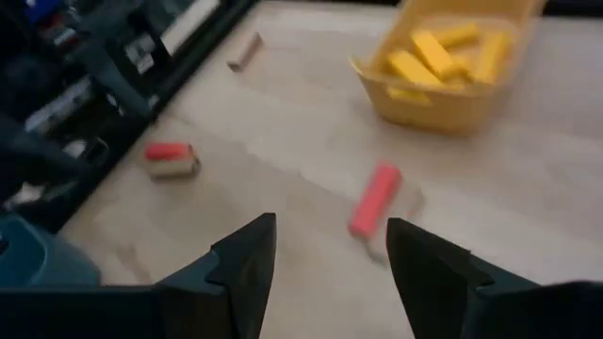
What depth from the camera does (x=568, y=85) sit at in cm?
30.5

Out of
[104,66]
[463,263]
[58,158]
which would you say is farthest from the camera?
[104,66]

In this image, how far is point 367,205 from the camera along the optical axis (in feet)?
0.99

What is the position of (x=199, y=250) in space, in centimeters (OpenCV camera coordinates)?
(-12.1, 9.3, 35.6)

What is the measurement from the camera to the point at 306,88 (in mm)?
433

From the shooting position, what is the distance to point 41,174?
204 mm

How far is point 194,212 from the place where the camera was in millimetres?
388

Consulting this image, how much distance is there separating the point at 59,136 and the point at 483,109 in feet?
1.20

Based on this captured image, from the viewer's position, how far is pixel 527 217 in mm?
258

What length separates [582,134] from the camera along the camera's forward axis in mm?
277

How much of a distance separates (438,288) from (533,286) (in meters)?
0.02

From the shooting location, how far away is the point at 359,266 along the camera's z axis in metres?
0.29

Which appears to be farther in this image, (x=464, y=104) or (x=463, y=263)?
(x=464, y=104)

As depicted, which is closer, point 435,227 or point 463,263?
point 463,263

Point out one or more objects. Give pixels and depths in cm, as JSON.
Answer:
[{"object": "red block", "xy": [374, 200], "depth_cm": 30.1}]

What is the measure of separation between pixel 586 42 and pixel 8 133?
1.703 ft

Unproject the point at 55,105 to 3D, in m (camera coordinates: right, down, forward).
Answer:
(-0.185, -0.049, 0.226)

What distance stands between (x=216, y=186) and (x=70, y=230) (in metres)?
0.25
